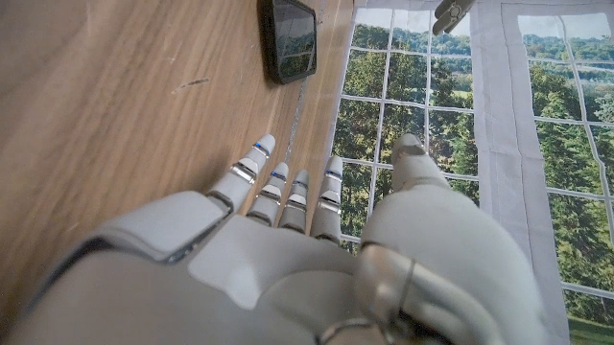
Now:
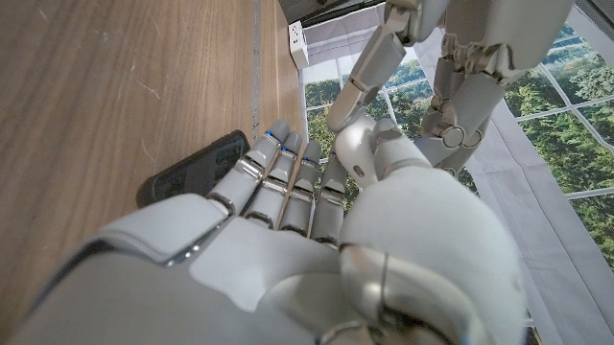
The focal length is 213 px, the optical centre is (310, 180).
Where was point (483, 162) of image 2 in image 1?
[491, 142]
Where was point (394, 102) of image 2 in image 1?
[434, 68]
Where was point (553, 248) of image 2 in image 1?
[518, 222]
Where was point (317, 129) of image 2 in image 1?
[355, 69]
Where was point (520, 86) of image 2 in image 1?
[550, 91]
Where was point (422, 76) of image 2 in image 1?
[468, 53]
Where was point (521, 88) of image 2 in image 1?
[551, 93]
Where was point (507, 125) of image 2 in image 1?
[525, 119]
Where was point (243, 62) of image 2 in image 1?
out of view
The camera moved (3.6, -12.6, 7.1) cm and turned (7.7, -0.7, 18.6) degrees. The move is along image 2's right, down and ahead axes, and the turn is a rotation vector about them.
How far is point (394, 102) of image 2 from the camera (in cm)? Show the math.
Match in image 1: (434, 68)
Lens distortion: small, but non-square pixels can throw off triangulation
Depth ≈ 64.2 cm
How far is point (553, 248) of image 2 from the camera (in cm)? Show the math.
Match in image 1: (518, 222)
Lens distortion: small
Without the rotation = (518, 222) rotated by (-7.7, 0.7, -18.6) degrees = (533, 181)
Disparity in y = 181 − 248 = -67 px
Pixels from centre = 181 − 180 = 1 px
Depth = (focal length × move down − pixels from centre × move ahead) / disparity = (213 × (-12.6) − 1 × 7.1) / (-67) = (-2683.8 − 7.1) / (-67) = -2690.9 / (-67) = 40.2 cm
